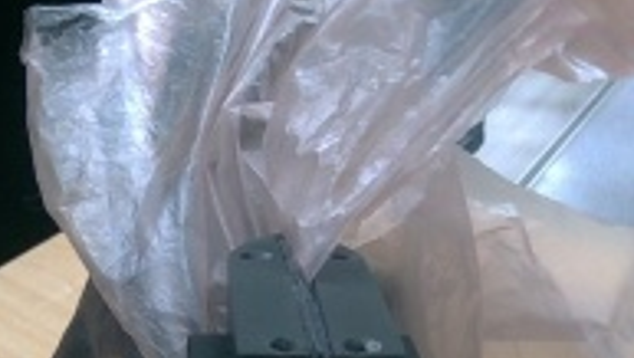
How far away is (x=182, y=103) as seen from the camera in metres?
0.142

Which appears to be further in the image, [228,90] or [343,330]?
[228,90]

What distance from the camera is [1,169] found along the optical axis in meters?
1.176

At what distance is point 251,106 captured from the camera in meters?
0.136

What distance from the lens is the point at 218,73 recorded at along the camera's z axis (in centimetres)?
14.2

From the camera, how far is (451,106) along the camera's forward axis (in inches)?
5.03

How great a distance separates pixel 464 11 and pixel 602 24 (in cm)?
2.6

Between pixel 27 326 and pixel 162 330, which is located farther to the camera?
pixel 27 326

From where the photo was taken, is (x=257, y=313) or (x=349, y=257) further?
(x=349, y=257)

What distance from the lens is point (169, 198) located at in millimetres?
131

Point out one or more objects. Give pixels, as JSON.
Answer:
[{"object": "crumpled clear plastic bag", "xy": [454, 70]}]

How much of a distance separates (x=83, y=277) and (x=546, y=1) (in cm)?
45.4

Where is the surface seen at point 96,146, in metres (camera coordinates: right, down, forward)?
(-0.045, -0.007, 0.142)

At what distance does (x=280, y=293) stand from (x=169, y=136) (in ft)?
0.190

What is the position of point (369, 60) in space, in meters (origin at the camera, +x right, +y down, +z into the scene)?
(0.009, -0.021, 0.132)

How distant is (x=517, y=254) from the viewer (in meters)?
0.149

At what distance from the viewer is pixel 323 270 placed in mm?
104
